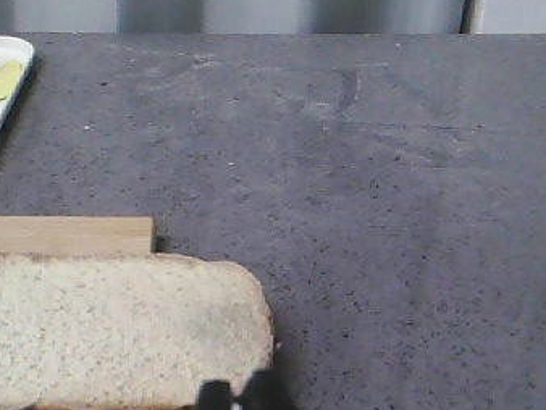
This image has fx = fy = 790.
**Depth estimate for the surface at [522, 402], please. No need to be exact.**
37 cm

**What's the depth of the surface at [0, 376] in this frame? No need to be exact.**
32 cm

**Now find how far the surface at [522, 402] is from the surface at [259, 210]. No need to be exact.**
20 cm

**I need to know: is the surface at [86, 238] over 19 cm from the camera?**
yes

